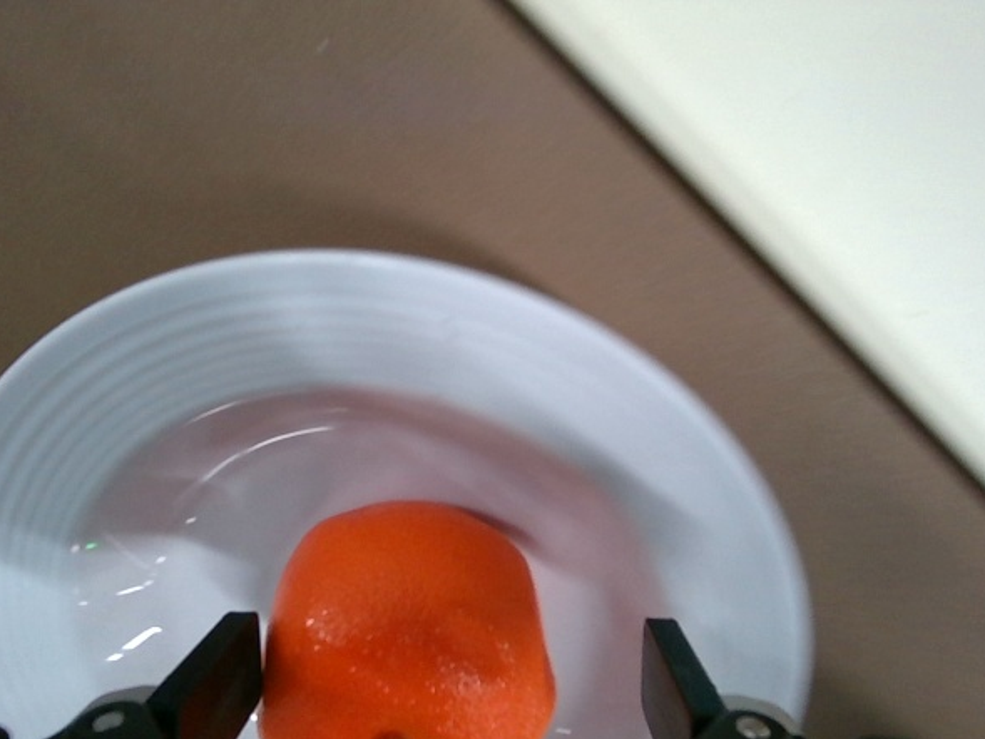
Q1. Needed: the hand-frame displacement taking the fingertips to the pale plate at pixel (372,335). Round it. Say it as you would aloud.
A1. one centimetre left; eight centimetres up; two centimetres back

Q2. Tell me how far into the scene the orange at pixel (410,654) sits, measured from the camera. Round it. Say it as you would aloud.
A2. thirteen centimetres

